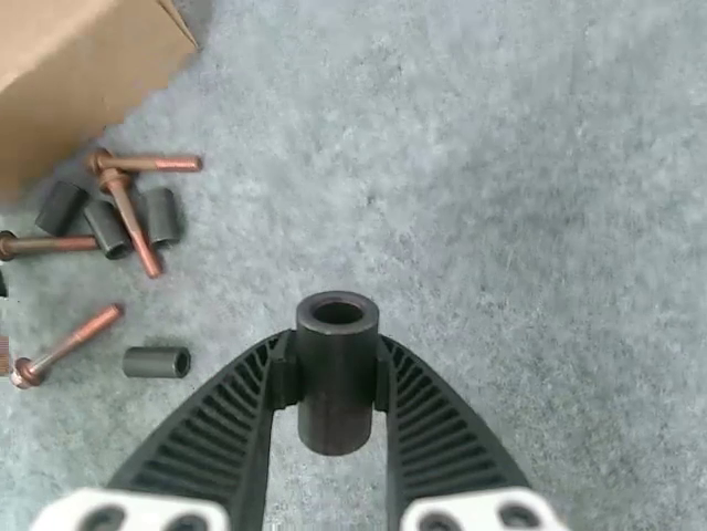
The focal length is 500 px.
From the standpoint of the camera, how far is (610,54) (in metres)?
0.282

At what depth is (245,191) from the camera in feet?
1.019

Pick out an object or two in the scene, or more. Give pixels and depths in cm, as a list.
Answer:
- sleeve [337,393]: 12.2 cm

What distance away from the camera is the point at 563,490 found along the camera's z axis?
0.792 ft

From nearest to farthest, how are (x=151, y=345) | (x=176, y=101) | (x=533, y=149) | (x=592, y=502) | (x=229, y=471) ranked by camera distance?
1. (x=229, y=471)
2. (x=592, y=502)
3. (x=533, y=149)
4. (x=151, y=345)
5. (x=176, y=101)

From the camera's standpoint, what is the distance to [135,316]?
0.308 m

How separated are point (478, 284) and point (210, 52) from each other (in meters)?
0.236

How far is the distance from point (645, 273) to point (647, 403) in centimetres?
6.4

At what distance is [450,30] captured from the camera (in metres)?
0.304

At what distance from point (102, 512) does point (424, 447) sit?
0.174 ft

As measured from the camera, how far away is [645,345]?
248 millimetres

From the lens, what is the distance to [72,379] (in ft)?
1.007

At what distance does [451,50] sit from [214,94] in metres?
0.155

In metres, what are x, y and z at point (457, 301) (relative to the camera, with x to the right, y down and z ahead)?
(0.051, 0.019, 0.271)

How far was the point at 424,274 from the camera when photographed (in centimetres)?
27.8

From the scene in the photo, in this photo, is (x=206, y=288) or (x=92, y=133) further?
(x=92, y=133)

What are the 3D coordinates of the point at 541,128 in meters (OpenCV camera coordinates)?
(0.100, -0.077, 0.281)

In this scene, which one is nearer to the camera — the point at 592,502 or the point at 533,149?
the point at 592,502
